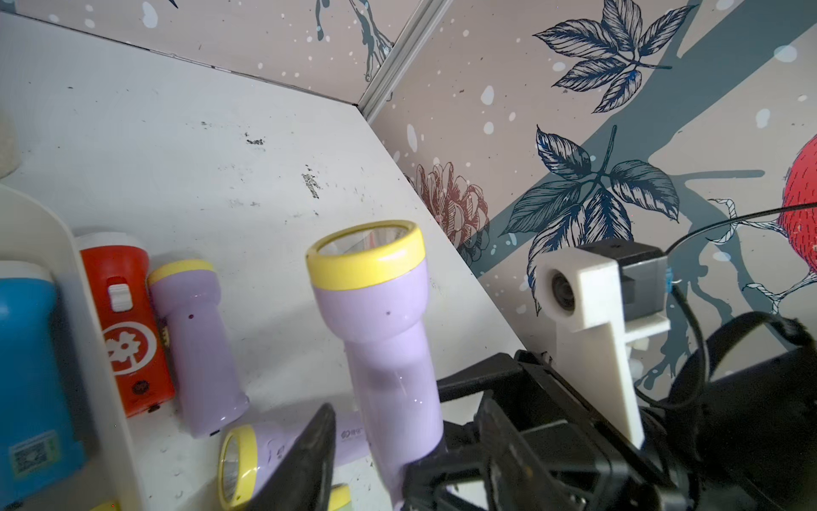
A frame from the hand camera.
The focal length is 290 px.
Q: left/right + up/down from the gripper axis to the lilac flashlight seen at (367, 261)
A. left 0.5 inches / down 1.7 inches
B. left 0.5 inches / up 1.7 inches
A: B
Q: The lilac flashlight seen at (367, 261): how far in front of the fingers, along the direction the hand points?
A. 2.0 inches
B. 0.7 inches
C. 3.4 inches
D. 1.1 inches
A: B
